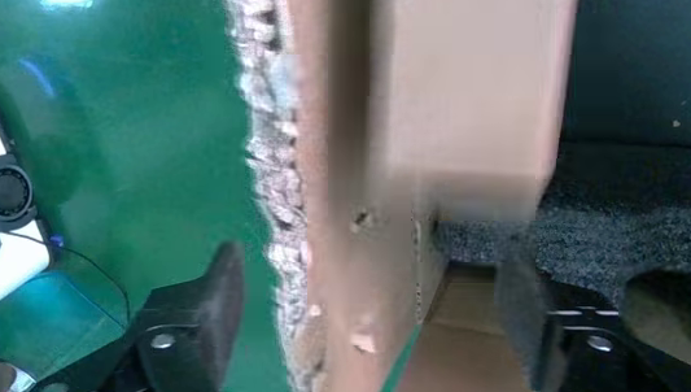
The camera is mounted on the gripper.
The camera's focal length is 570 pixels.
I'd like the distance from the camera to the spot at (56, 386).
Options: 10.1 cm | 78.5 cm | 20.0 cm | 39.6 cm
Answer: 10.1 cm
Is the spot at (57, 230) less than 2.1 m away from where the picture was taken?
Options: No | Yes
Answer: Yes
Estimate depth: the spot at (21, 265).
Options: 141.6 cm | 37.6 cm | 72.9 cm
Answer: 141.6 cm
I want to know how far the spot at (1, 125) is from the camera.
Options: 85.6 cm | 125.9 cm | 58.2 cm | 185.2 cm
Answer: 125.9 cm
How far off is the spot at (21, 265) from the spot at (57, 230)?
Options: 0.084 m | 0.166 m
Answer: 0.166 m
